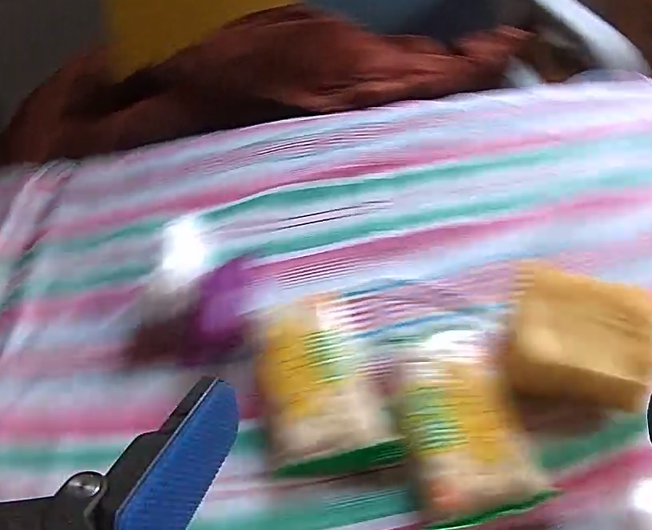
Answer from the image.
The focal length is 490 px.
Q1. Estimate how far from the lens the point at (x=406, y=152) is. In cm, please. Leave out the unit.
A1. 38.3

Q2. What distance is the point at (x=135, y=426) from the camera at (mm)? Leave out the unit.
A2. 256

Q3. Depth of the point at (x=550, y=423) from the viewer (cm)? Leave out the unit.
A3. 21.5

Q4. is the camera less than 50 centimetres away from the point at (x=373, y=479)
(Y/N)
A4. Y

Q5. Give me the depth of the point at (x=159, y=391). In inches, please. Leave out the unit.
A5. 10.6

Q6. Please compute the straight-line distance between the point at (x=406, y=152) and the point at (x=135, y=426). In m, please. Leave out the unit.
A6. 0.281

